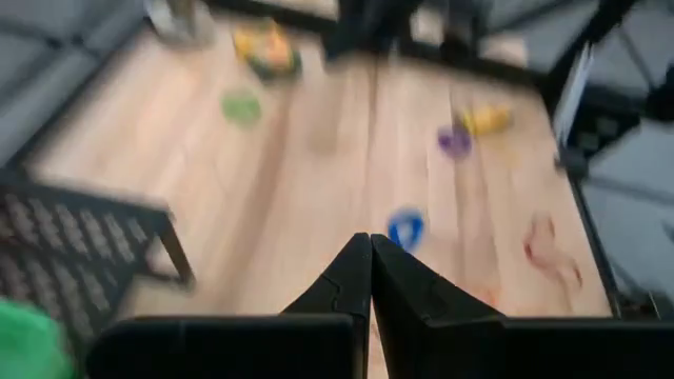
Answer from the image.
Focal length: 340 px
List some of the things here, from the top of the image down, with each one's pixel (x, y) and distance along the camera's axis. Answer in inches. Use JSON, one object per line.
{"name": "yellow and green toy", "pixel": [265, 48], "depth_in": 21.4}
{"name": "green object", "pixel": [240, 107], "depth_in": 19.5}
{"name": "yellow object", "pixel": [490, 119], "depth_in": 22.3}
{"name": "purple round object", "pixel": [456, 142], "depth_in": 21.2}
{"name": "blue ring", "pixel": [415, 219], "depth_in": 17.6}
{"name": "black perforated basket", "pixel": [73, 256], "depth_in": 8.5}

